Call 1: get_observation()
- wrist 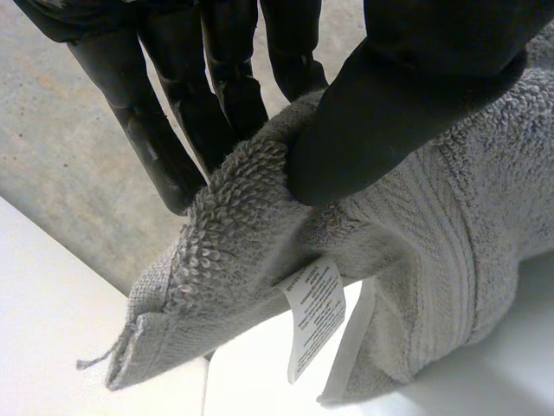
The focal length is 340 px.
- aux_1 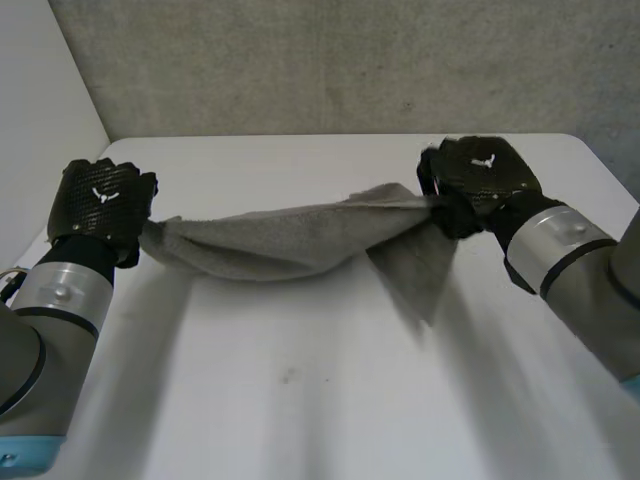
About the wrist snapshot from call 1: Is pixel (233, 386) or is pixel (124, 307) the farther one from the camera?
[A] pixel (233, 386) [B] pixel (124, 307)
B
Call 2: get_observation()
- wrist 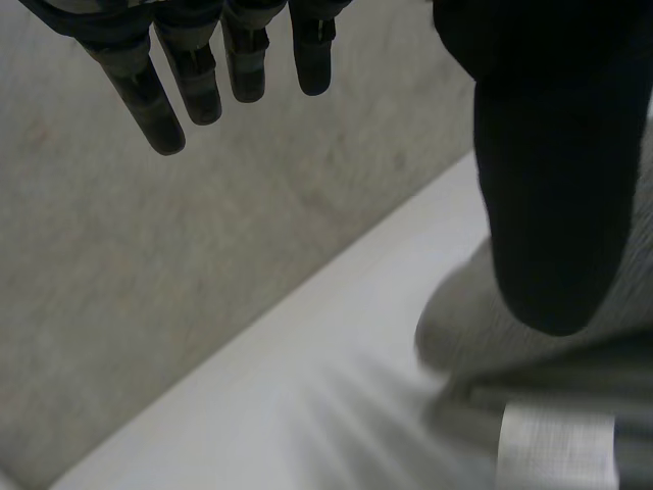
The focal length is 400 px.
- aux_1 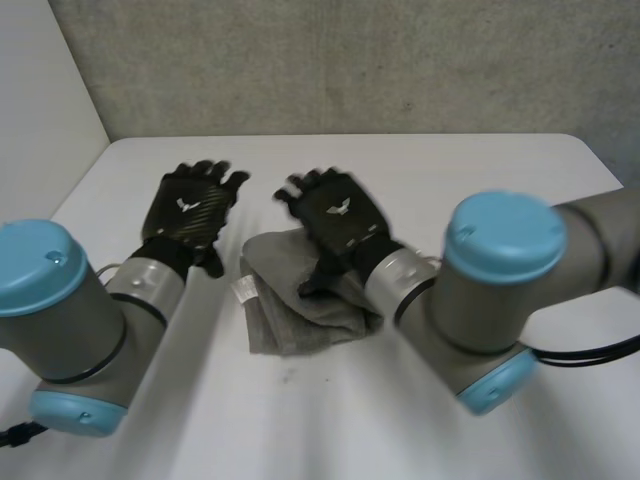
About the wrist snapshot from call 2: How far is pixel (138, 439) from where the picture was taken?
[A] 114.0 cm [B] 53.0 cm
B
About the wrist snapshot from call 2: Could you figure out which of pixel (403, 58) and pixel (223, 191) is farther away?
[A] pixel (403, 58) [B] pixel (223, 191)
A
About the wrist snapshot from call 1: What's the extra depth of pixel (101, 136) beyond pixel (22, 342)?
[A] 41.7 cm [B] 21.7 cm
B
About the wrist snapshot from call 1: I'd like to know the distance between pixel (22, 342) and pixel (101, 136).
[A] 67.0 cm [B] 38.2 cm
B
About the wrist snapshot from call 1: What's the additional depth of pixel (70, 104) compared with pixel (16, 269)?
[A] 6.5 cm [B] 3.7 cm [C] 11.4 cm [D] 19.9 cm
C
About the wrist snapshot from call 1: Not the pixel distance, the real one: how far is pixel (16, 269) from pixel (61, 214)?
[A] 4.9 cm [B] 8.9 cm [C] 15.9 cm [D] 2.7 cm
C
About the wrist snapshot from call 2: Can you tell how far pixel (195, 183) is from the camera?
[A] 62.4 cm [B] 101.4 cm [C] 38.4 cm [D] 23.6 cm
A
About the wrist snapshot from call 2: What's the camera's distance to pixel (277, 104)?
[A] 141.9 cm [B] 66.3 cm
B
